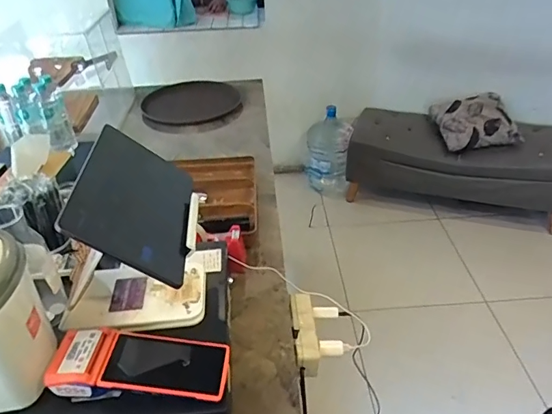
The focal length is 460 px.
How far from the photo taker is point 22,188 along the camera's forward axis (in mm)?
768

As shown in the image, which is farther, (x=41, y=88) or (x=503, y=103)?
(x=503, y=103)

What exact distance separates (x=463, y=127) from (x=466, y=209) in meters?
0.46

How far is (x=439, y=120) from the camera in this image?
2340 millimetres

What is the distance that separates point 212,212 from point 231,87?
72.3 cm

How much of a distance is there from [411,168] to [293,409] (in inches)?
76.32

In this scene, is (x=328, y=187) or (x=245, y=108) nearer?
(x=245, y=108)

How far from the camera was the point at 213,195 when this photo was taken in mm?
1144

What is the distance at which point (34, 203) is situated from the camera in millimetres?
751

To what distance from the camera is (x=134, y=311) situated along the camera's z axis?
2.211 ft

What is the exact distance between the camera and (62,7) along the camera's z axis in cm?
181.1

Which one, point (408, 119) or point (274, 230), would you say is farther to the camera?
point (408, 119)

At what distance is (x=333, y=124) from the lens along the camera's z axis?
2.50 metres

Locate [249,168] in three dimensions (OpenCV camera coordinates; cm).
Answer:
(-6.9, -9.8, 115.6)

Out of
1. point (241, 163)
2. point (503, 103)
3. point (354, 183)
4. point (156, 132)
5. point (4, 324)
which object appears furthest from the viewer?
point (354, 183)

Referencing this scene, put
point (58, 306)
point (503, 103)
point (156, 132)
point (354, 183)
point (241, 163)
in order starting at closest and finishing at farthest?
1. point (58, 306)
2. point (241, 163)
3. point (156, 132)
4. point (503, 103)
5. point (354, 183)

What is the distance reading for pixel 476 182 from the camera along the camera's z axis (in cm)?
240.4

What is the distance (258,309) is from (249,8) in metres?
1.85

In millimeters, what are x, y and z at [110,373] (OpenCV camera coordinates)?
(-263, 264, 721)

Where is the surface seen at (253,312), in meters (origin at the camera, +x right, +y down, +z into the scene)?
(-0.039, 0.188, 0.809)

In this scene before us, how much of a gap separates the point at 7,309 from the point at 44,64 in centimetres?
106.4

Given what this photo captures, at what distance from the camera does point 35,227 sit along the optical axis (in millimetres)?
767

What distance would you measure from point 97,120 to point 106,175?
37.66 inches
